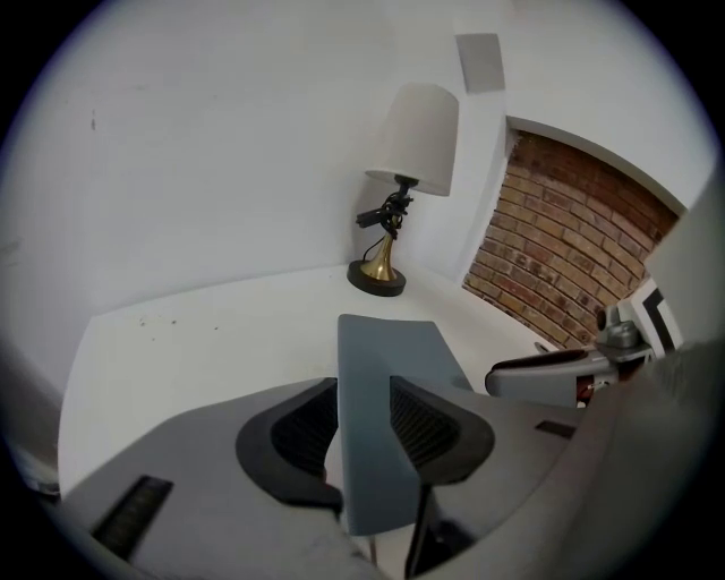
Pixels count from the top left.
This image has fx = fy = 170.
What's the depth to point (459, 374), in m? Reply in plain English.
Answer: The camera is 0.168 m from point (459, 374).
is the camera less than 0.1 m away from the table lamp @ (403, 188)
Answer: No
What depth would a depth sensor at the camera report for point (512, 286), in m? Reply in plain English.
Answer: Roughly 0.614 m from the viewpoint.
